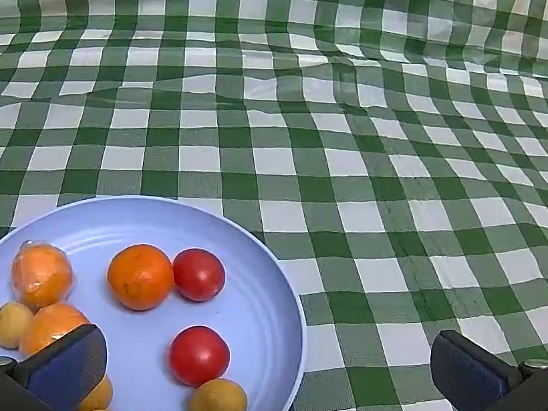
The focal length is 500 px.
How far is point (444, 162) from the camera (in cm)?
43.5
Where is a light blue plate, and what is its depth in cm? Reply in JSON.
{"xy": [256, 313], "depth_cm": 28.7}
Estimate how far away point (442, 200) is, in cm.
39.6
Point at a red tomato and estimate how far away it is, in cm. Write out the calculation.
Location: (197, 349)
Edge pixels: (169, 367), (225, 342)
Size in the image = √((225 − 169)² + (367 − 342)²) = 61 px
Real size ≈ 3.2 cm
Distance from the camera = focal length × real size / size in the image = 500 × 3.2 / 61 = 26.2 cm
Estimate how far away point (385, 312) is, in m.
0.310
